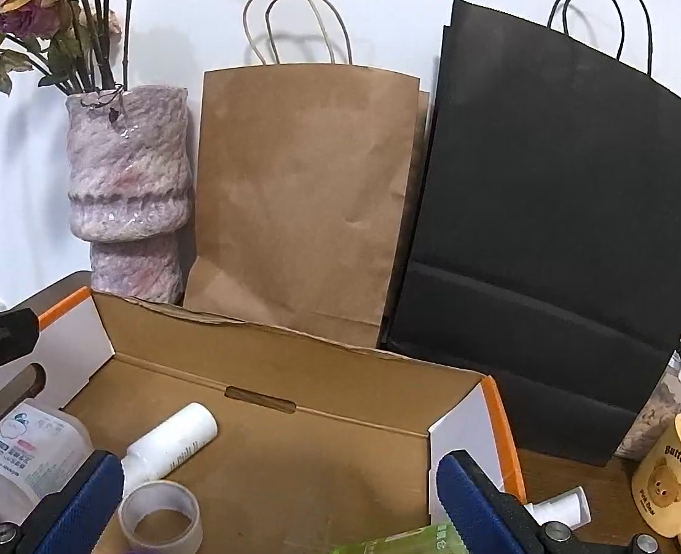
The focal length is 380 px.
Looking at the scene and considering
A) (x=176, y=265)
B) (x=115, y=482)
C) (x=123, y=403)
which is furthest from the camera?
(x=176, y=265)

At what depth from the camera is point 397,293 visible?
282mm

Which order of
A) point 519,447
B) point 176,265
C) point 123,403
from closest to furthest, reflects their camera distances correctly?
point 123,403 < point 519,447 < point 176,265

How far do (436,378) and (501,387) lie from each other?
0.07m

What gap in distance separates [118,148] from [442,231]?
26.6cm

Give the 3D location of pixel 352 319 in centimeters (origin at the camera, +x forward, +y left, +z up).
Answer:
(32.1, -1.0, -3.6)

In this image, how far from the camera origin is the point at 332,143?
0.957ft

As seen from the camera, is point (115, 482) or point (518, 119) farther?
point (518, 119)

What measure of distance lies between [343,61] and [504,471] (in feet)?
1.15

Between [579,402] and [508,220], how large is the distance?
0.16 meters

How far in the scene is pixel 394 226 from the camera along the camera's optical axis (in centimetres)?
30.1

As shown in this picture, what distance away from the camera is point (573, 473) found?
0.833 feet

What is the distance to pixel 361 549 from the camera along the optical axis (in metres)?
0.14

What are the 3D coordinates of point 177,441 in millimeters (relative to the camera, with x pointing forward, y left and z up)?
(195, 97, -97)

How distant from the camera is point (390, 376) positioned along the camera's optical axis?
0.25 meters

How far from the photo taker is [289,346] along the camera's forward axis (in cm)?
25.8

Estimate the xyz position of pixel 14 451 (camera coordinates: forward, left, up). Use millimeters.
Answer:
(132, 177, -89)

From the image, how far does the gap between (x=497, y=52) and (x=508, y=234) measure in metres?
0.12

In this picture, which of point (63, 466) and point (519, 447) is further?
point (519, 447)

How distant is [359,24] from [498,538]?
1.247 feet

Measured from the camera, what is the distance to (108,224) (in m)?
0.29

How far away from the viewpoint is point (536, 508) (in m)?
0.12
